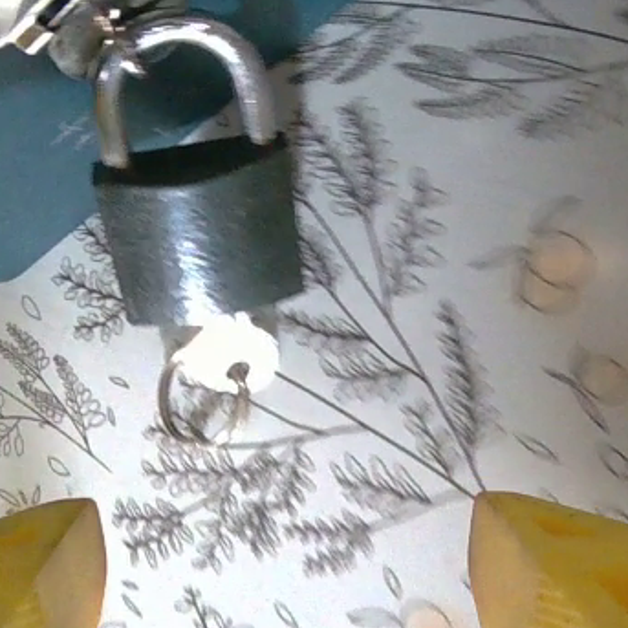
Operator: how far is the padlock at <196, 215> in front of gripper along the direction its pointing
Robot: 3.2 cm
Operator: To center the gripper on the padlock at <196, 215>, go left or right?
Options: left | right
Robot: left
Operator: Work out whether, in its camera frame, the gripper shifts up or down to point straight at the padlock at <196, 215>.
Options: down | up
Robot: up
